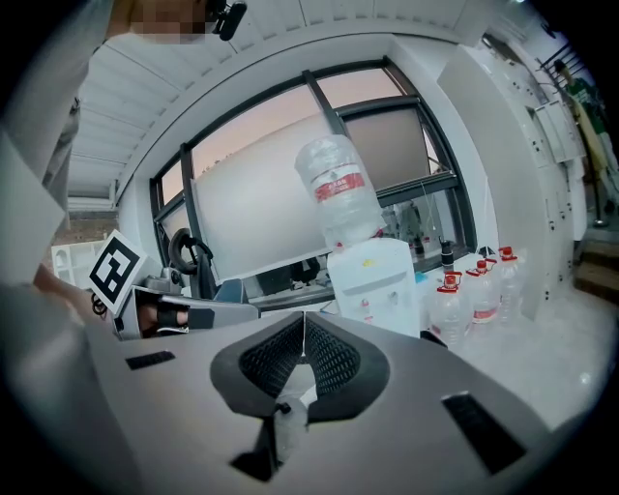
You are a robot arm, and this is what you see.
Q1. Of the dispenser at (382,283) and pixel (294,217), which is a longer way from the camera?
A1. Pixel (294,217)

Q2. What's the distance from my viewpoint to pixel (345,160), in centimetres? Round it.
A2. 49 cm

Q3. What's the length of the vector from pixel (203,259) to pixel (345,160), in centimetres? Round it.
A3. 58 cm

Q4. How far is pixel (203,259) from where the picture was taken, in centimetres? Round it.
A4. 37 cm

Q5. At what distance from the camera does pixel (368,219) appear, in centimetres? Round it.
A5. 52 cm

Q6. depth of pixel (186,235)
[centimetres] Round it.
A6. 44 cm

